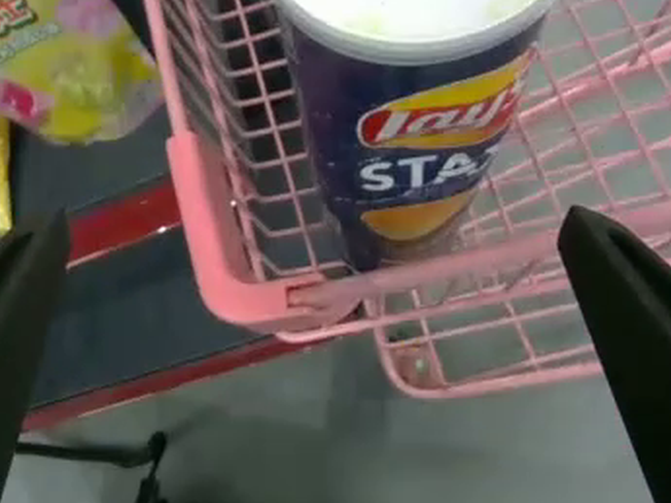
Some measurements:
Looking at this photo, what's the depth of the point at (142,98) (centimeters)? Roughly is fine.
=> 49 cm
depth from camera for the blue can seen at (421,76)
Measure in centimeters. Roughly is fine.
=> 14 cm
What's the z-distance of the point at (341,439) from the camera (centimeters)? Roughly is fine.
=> 93 cm
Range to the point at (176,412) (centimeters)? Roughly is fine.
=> 99 cm
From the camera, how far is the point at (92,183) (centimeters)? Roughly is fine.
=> 51 cm
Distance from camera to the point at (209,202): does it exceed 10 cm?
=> Yes
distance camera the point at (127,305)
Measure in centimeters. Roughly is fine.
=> 92 cm
